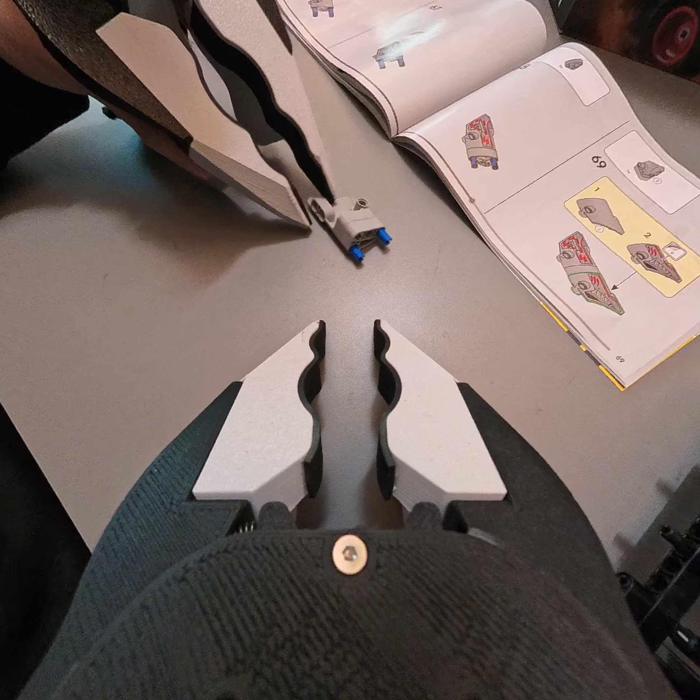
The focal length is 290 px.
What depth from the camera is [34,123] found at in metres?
0.168

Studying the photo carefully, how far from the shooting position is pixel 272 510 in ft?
0.193

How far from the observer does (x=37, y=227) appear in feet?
0.594

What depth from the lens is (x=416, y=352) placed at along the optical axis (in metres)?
0.108

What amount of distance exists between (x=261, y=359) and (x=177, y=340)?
48 millimetres

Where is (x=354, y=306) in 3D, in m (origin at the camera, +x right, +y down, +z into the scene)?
(0.003, -0.024, 0.160)

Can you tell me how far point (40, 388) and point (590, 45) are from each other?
409 millimetres

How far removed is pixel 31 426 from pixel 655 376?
12.23 inches

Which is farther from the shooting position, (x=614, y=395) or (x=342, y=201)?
(x=342, y=201)

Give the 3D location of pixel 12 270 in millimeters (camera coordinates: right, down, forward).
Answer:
(-199, -47, 173)

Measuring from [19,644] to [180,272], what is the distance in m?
0.188

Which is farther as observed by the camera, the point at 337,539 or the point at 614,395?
the point at 614,395

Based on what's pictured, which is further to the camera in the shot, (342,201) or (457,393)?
(342,201)

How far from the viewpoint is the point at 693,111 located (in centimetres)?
18.7

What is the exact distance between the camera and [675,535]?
0.341 feet

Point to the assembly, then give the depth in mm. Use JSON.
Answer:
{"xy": [350, 223], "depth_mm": 160}

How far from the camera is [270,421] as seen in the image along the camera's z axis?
7.9 cm

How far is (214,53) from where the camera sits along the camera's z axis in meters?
0.135
